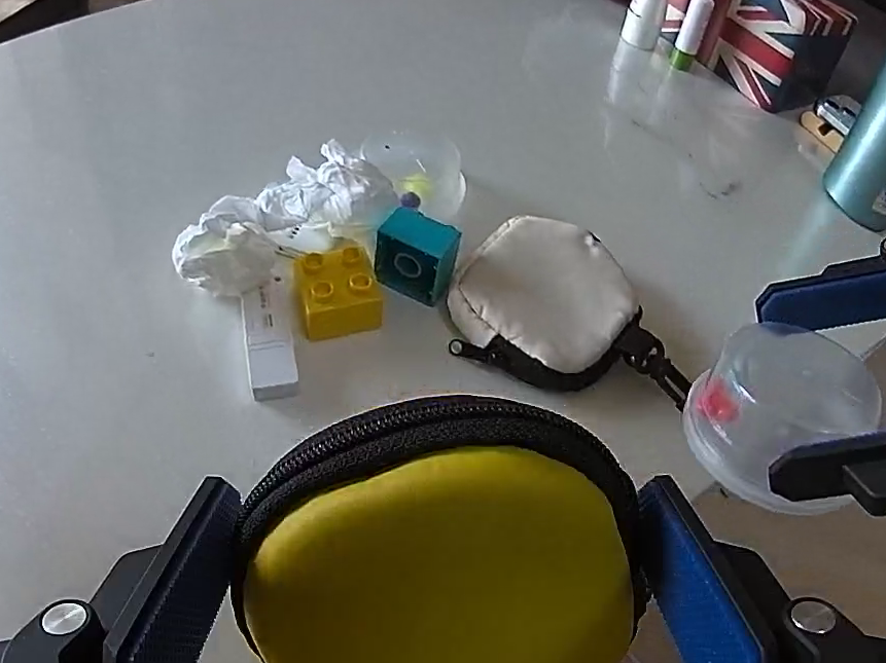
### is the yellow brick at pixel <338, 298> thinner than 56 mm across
Yes.

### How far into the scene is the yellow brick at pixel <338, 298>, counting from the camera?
Approximately 25 cm.

